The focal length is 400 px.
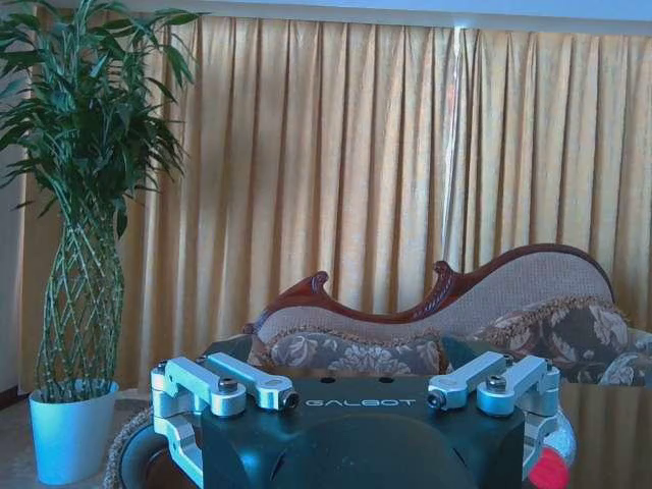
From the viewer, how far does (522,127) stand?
242.2 cm

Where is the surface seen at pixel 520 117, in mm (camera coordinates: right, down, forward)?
(1170, -802, 2422)

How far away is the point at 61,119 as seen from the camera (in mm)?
1573

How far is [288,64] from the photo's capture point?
7.865 ft

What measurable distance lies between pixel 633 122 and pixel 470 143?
1008 mm

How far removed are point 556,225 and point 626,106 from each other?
0.83m

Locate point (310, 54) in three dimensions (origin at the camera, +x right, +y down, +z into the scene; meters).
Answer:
(-0.102, -1.169, 2.395)

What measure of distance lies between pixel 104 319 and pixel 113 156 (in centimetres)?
70.0

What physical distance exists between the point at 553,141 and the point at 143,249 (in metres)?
2.57

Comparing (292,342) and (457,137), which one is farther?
(457,137)

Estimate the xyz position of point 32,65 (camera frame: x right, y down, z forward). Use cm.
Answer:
(-118.4, -73.8, 160.0)

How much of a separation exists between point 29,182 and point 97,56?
1.05 m

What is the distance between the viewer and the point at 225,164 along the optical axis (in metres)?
2.41

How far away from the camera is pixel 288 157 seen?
240.9 cm

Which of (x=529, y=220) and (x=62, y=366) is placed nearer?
(x=62, y=366)

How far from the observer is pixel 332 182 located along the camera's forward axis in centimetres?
239.8

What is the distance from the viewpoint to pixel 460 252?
94.57 inches

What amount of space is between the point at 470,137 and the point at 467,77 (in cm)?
35.5

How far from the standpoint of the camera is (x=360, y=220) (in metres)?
2.39

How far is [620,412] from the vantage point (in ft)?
1.83

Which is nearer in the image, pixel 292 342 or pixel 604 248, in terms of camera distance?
pixel 292 342
